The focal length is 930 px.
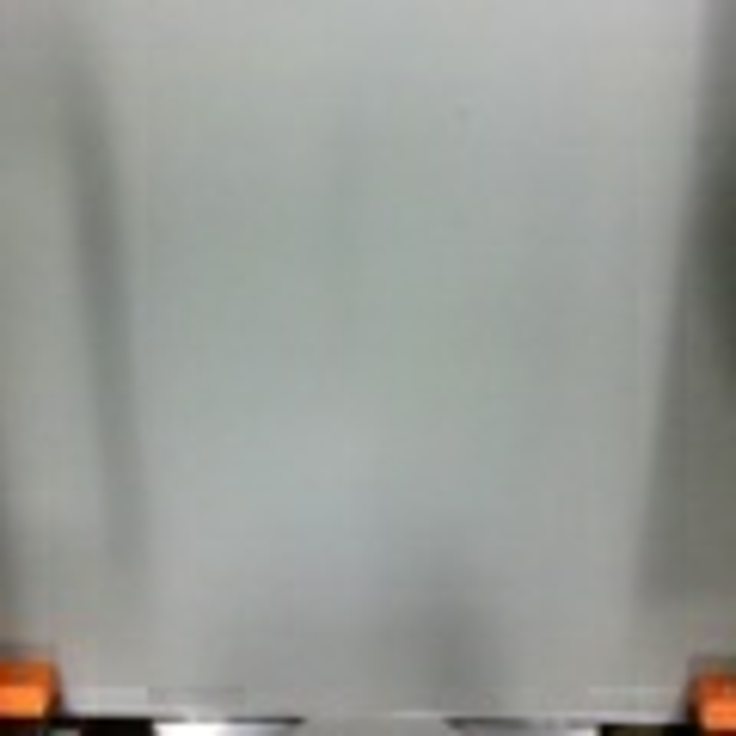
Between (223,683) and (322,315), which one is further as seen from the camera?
(223,683)

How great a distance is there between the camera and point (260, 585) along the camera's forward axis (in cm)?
36.8

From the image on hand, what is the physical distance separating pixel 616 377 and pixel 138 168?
179mm

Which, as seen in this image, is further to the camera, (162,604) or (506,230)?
(162,604)

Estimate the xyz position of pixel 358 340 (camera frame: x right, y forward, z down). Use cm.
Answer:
(-1.4, 32.9, -2.0)

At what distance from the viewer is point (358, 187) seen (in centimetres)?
30.8

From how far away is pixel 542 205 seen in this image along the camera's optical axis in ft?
1.016

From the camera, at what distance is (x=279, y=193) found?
309 mm

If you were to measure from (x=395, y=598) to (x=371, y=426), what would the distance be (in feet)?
0.247

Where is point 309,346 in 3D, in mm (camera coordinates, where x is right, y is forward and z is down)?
(-31, 330, -18)

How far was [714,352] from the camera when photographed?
32.9cm

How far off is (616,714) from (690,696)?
0.101 feet

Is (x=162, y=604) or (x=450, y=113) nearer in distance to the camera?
(x=450, y=113)

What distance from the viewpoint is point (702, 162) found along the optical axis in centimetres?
30.3

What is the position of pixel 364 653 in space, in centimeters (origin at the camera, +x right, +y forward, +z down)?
(-1.3, 38.0, 10.4)

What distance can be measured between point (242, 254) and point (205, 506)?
10.0 centimetres

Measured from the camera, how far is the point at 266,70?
29.4 centimetres

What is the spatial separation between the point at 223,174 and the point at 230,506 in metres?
0.125

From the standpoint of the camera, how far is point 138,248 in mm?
317

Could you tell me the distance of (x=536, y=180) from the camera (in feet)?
1.006
